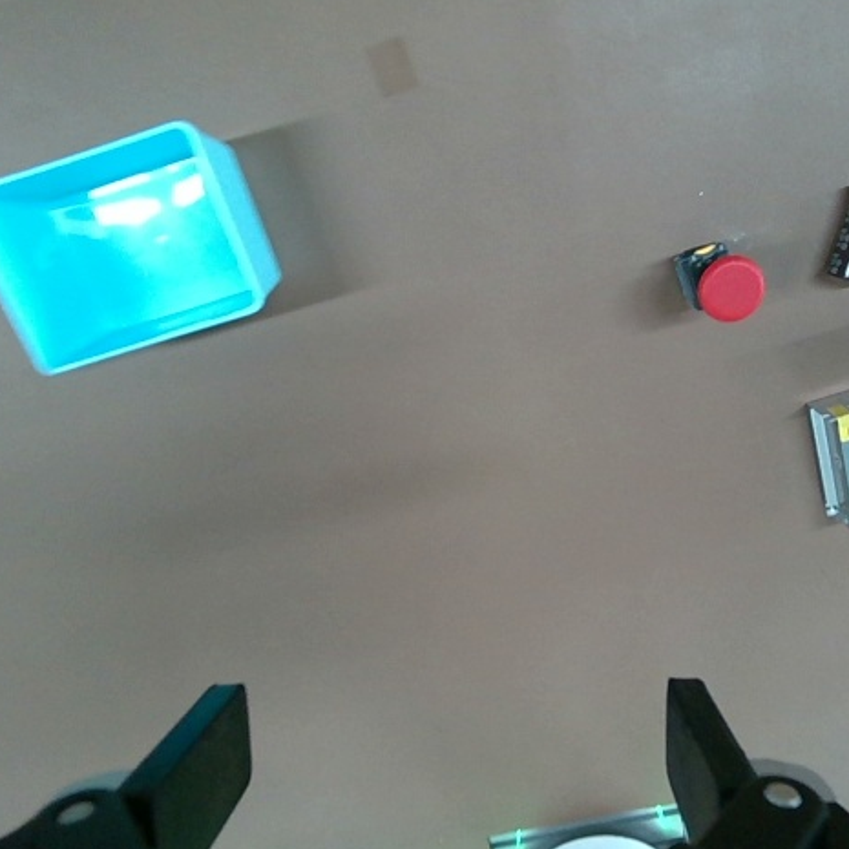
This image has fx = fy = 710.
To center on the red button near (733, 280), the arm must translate right.
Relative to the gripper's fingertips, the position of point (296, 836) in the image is lower.
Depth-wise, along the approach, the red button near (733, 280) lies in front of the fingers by 0.258 m.
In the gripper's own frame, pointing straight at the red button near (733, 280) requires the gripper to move up.
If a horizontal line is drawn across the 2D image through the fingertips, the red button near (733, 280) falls above it.
